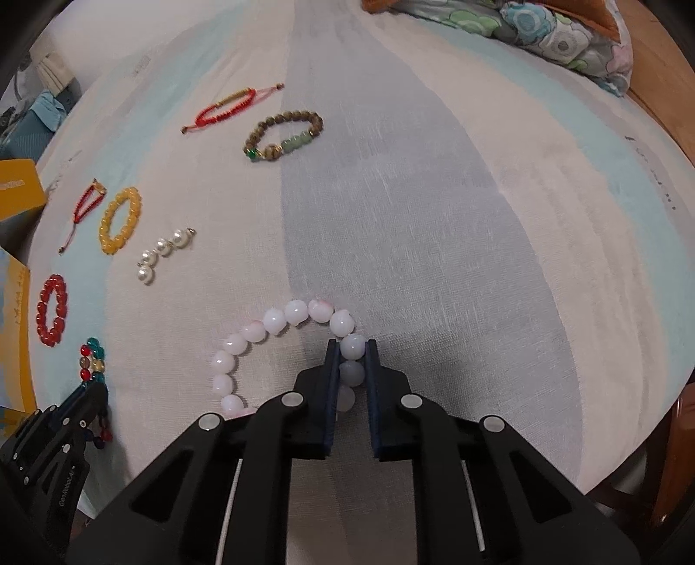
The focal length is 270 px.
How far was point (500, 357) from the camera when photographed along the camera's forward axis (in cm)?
11.9

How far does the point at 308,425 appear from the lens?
0.07m

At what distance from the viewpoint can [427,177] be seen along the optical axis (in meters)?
0.16

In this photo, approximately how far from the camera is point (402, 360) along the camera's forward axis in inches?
4.79

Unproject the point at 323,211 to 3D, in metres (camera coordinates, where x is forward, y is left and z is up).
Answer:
(0.152, 0.018, 0.042)

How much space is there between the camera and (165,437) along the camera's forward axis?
0.347ft

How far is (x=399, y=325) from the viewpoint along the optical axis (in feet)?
0.42

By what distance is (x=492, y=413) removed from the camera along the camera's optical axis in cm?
10.9

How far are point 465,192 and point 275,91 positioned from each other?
22.0cm

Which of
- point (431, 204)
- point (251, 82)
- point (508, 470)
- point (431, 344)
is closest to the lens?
point (508, 470)

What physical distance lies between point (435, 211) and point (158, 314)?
181 millimetres

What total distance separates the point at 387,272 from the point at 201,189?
146 mm

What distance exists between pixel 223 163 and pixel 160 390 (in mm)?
165

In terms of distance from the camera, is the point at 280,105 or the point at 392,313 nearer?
the point at 392,313

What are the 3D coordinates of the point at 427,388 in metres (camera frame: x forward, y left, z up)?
(0.116, -0.034, -0.049)

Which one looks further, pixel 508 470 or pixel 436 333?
pixel 436 333

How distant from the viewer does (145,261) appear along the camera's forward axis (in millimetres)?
140

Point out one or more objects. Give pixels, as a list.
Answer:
- pink-white bracelet (278, 321)
